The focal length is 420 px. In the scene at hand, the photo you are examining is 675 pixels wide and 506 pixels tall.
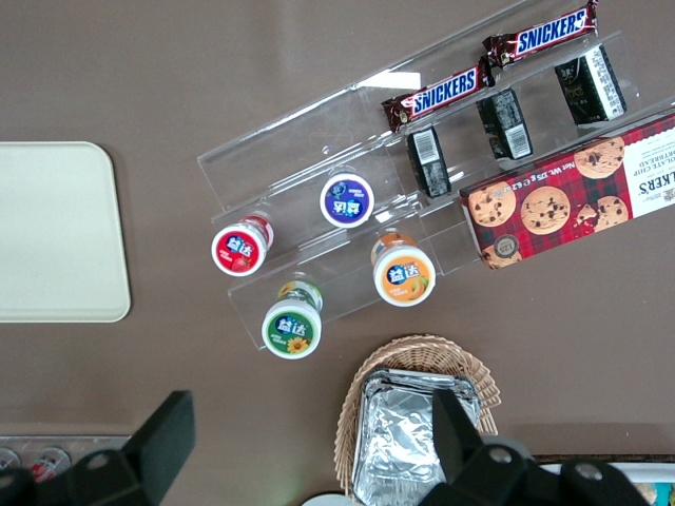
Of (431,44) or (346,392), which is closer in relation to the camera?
(431,44)

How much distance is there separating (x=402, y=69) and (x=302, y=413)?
0.515 meters

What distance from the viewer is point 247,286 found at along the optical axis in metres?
0.511

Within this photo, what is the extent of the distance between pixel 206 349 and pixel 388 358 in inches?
10.64

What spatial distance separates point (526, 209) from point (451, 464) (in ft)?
1.092

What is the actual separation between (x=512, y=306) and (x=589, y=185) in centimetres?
25.7

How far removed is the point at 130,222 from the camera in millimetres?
587

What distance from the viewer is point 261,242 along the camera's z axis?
0.423 meters

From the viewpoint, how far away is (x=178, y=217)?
0.583m

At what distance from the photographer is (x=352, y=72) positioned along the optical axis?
21.30 inches

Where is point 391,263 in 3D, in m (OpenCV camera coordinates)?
(0.043, 0.012, 0.374)

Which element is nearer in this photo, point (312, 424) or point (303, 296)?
point (303, 296)

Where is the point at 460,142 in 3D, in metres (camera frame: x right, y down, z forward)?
(0.155, -0.143, 0.557)

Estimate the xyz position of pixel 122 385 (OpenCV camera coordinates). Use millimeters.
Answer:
(-336, 206, 641)

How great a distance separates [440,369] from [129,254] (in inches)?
18.73

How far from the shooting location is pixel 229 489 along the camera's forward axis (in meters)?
0.671

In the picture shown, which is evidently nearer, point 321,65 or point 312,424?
point 321,65

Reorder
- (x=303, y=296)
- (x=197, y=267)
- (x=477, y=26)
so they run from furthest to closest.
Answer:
(x=197, y=267) > (x=477, y=26) > (x=303, y=296)

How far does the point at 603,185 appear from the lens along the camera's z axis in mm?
395

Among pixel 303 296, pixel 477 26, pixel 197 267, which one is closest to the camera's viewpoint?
pixel 303 296

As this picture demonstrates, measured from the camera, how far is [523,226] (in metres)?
0.405

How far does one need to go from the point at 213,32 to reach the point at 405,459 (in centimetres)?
60.9

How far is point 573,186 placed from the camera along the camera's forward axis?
1.293ft
